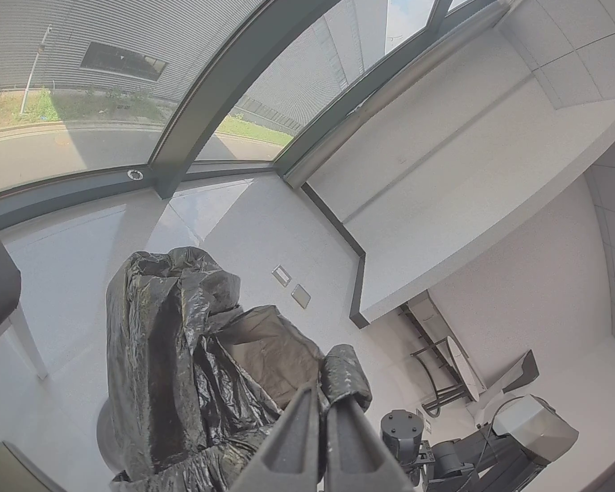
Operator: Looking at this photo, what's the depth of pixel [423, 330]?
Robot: It's roughly 2.64 m from the lens.
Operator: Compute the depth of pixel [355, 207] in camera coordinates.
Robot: It's about 2.59 m away.
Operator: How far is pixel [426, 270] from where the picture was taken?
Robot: Maybe 1.37 m.
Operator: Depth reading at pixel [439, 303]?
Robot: I'd estimate 2.49 m.
